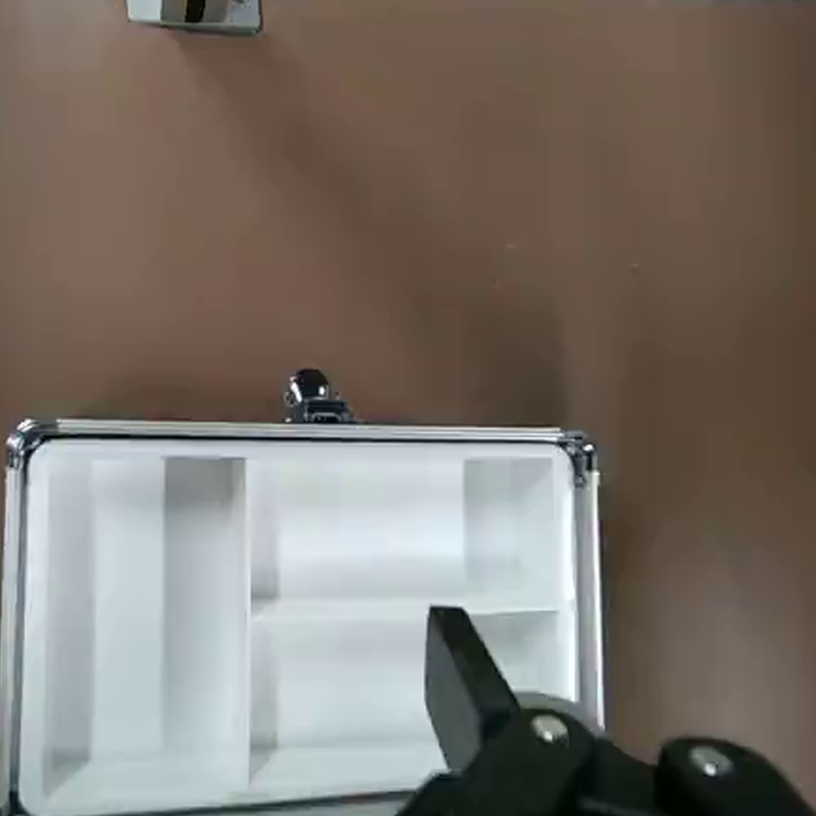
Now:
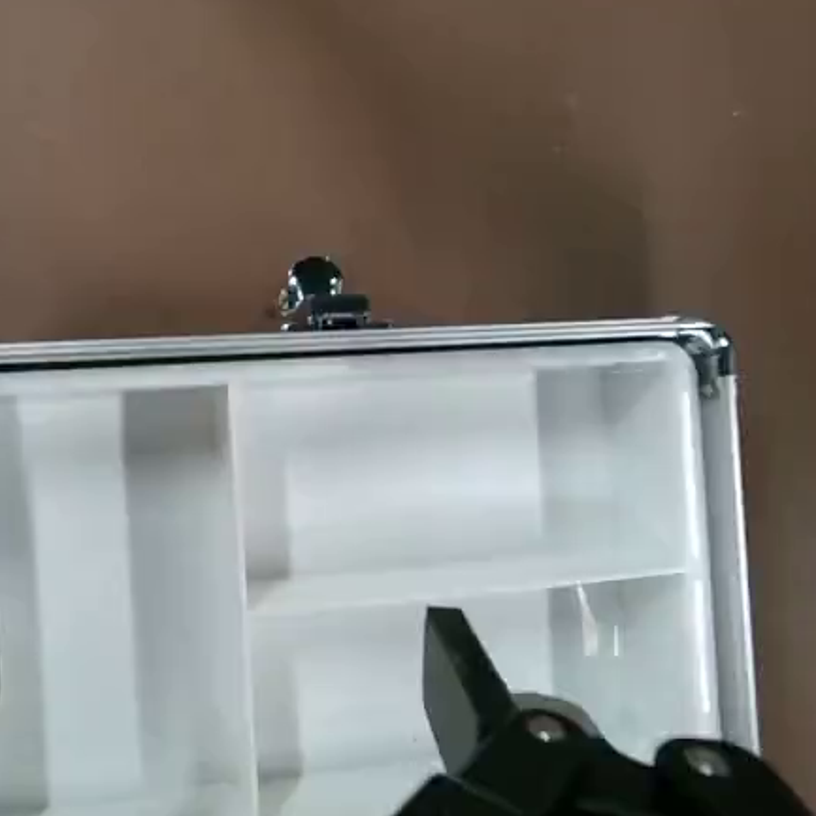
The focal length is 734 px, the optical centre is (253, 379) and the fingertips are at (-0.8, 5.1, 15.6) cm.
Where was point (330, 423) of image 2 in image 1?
[316, 487]
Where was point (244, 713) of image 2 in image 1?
[244, 698]
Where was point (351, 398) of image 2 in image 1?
[332, 470]
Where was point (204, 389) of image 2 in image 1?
[228, 459]
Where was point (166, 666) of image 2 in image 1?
[184, 659]
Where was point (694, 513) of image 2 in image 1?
[568, 568]
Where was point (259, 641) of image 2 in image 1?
[255, 644]
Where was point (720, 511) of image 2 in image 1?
[585, 568]
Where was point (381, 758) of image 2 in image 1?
[336, 740]
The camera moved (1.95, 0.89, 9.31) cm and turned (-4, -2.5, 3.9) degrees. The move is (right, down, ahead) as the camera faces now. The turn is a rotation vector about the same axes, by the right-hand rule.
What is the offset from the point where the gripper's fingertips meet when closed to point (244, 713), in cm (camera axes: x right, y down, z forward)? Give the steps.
Match in image 1: (244, 698)
Lens distortion: small
With the camera's turn undone = (244, 698) rotated by (4, 2.5, -3.9) degrees = (295, 638)
Shift in y = 638 - 713 = -75 px
Pixels from centre = 638 - 379 = 259 px
Depth = (focal length · move down - pixels from centre · move ahead) / shift = (734 · 0.89 - 259 · 9.31) / (-75) = (653.26 - 2411.29) / (-75) = -1758.03 / (-75) = 23.4 cm
Right of the camera = (x - centre x) · depth / focal length = (244 - 253) · 23.4 / 734 = -0.3 cm
Down from the camera = (y - centre y) · depth / focal length = (713 - 379) · 23.4 / 734 = 10.6 cm
From the fingertips = (right, down, depth) - fingertips = (-0.3, 10.6, 23.4) - (-0.8, 5.1, 15.6) = (0.5, 5.5, 7.8) cm
Between the fingers? no
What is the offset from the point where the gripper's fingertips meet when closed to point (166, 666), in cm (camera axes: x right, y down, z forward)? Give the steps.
Match in image 1: (184, 659)
Lens distortion: small
With the camera's turn undone = (184, 659) rotated by (4, 2.5, -3.9) degrees = (234, 604)
Shift in x = 234 - 166 = 68 px
Pixels from centre = 234 - 253 = -19 px
Depth = (focal length · move right - pixels from centre · move ahead) / shift = (734 · 1.95 - (-19) · 9.31) / 68 = (1431.3 - (-176.89)) / 68 = 1608.19 / 68 = 23.6 cm
Right of the camera = (x - centre x) · depth / focal length = (166 - 253) · 23.6 / 734 = -2.8 cm
Down from the camera = (y - centre y) · depth / focal length = (666 - 379) · 23.6 / 734 = 9.2 cm
From the fingertips = (right, down, depth) - fingertips = (-2.8, 9.2, 23.6) - (-0.8, 5.1, 15.6) = (-2.0, 4.1, 8.0) cm
Between the fingers? no
